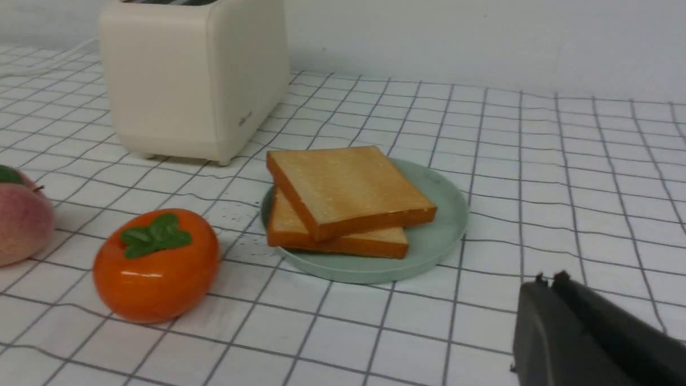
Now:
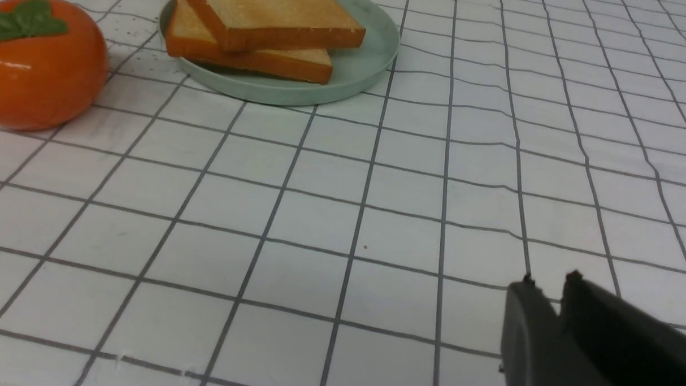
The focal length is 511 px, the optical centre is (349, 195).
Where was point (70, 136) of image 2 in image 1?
[185, 325]
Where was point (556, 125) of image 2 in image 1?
[630, 293]
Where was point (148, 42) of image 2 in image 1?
[250, 226]
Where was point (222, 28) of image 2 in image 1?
[314, 224]
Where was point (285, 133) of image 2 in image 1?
[367, 313]
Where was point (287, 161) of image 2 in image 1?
[370, 343]
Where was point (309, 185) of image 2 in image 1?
[392, 369]
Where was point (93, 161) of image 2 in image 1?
[203, 350]
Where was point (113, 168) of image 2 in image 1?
[220, 357]
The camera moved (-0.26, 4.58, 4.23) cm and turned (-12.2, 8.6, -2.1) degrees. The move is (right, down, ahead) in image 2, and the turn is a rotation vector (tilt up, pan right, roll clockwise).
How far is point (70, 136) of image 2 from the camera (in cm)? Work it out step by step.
Same point in image 1: (185, 325)
Lens distortion: small
With the camera's turn undone = (185, 325) rotated by (12.2, -8.6, 2.1) degrees = (99, 210)
Shift in y = 210 − 136 = 74 px
Pixels from centre = 210 − 195 = 15 px
Depth = (focal length × move down − pixels from centre × move ahead) / shift = (511 × 4.58 − 15 × 4.23) / 74 = (2340.38 − 63.45) / 74 = 2276.93 / 74 = 30.8 cm
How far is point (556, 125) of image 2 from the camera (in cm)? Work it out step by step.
Same point in image 1: (630, 293)
Lens distortion: small
With the camera's turn undone = (630, 293) rotated by (12.2, -8.6, 2.1) degrees = (531, 188)
Shift in y = 188 − 125 = 63 px
Pixels from centre = 188 − 195 = -7 px
Depth = (focal length × move down − pixels from centre × move ahead) / shift = (511 × 4.58 − (-7) × 4.23) / 63 = (2340.38 − (-29.61)) / 63 = 2369.99 / 63 = 37.6 cm
